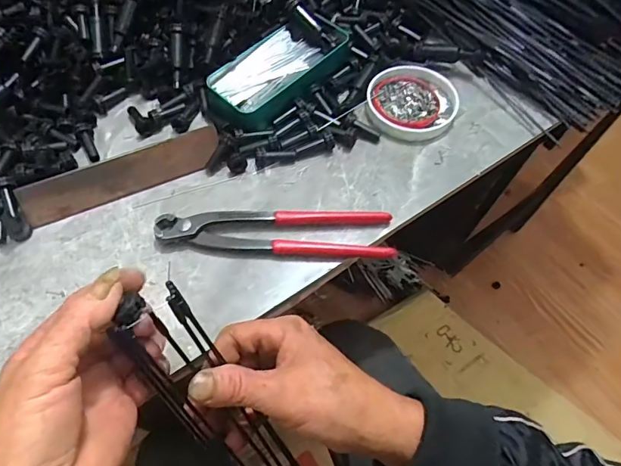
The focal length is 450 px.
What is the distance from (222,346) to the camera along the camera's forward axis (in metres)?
0.29

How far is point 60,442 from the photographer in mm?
190

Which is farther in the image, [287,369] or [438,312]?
[438,312]

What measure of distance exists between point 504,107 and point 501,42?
80 mm

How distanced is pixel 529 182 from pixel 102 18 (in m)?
1.09

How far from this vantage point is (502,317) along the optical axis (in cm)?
120.2

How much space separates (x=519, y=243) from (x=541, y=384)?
15.66 inches

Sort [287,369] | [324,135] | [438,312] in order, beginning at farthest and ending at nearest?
1. [438,312]
2. [324,135]
3. [287,369]

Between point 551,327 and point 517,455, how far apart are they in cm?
107.2

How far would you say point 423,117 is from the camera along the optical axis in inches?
18.12

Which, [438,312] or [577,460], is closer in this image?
[577,460]

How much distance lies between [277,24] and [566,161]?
2.860 feet

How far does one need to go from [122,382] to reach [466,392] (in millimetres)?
1085

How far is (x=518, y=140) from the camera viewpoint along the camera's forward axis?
46.6cm

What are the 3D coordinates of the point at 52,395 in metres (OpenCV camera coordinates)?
(-0.114, 0.072, 0.192)

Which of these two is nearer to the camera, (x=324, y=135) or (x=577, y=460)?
(x=577, y=460)

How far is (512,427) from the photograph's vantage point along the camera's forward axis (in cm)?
28.4

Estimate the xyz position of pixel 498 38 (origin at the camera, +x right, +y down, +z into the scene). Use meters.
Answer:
(0.206, -0.214, 0.512)

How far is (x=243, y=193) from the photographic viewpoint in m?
0.42

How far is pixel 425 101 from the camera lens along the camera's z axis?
47.1 centimetres

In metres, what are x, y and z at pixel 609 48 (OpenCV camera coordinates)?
(0.314, -0.194, 0.496)

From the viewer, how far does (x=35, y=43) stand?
44.5 centimetres

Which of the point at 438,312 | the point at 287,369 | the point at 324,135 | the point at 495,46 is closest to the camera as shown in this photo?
the point at 287,369
